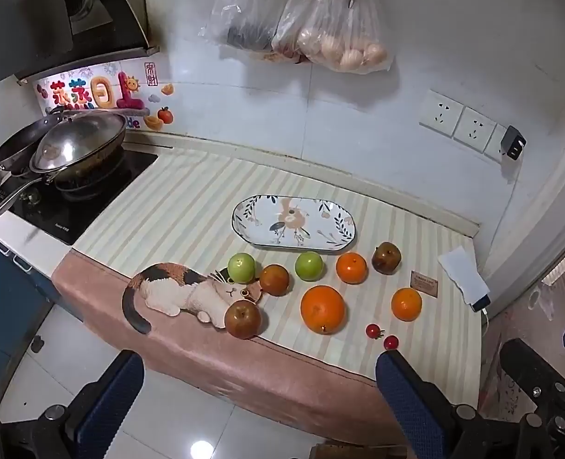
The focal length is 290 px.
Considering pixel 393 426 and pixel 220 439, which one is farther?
pixel 220 439

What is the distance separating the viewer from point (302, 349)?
462 millimetres

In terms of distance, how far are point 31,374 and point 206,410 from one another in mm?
1010

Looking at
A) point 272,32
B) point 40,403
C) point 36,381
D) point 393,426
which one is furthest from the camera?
point 36,381

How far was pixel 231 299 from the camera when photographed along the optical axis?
0.52 meters

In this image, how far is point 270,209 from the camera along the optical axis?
67.7cm

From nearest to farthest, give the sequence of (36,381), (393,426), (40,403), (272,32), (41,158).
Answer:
(393,426) < (272,32) < (41,158) < (40,403) < (36,381)

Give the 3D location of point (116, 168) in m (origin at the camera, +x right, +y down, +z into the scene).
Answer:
(-0.514, -0.209, 0.777)

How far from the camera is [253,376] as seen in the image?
1.379ft

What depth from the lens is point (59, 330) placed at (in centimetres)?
110.6

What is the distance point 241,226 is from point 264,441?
2.991 ft

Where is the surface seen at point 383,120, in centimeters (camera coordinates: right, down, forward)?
(24.0, -26.3, 61.2)

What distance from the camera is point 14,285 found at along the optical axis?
0.90m

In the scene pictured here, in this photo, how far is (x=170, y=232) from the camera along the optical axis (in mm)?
618

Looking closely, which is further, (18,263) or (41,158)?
(18,263)

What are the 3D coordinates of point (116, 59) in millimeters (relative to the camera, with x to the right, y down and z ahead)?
(-427, -485, 576)

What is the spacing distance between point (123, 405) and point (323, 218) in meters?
0.62

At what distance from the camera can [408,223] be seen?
709 millimetres

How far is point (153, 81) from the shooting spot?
714 mm

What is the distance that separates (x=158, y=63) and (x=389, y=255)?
786mm

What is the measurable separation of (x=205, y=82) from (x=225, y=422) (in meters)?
1.23

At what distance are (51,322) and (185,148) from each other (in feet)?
4.09

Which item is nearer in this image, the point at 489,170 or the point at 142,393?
the point at 489,170
